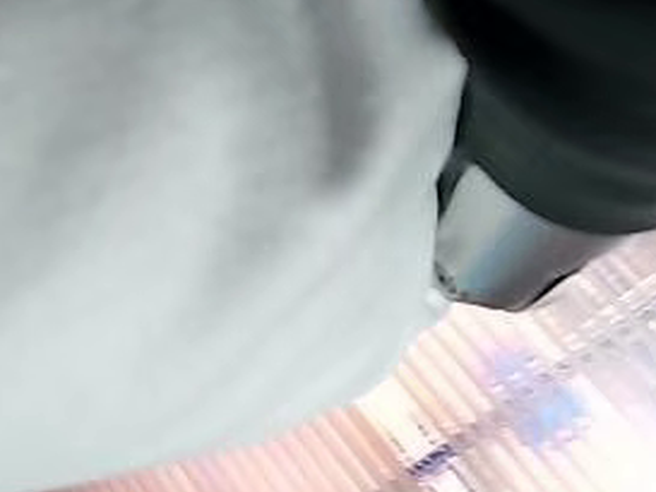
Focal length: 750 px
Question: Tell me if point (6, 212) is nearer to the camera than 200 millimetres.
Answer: yes

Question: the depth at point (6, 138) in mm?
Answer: approx. 77 millimetres

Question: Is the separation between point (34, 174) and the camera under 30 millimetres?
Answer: no

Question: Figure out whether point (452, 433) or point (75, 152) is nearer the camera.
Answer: point (75, 152)

